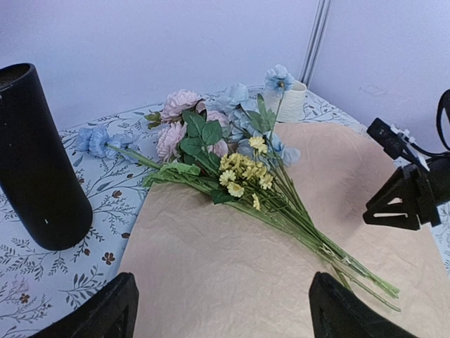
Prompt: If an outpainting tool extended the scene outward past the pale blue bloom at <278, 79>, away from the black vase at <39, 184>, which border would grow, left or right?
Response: right

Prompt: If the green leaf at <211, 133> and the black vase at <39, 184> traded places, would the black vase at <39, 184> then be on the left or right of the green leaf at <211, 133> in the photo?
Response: right

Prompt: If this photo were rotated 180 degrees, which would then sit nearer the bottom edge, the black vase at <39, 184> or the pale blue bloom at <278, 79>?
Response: the pale blue bloom

